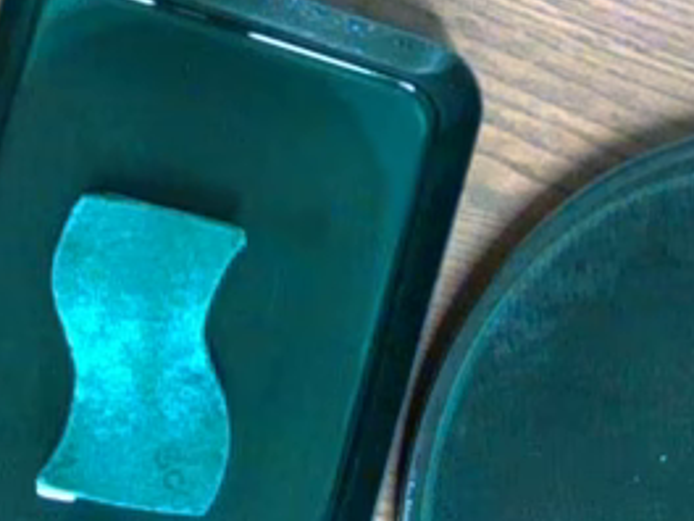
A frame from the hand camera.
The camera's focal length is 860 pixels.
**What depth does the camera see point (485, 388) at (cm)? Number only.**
38

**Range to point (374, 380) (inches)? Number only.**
14

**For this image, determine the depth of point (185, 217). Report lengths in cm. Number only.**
32

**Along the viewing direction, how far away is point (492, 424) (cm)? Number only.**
38

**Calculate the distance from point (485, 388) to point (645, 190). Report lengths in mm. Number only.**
116

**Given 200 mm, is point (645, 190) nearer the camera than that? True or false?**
False.

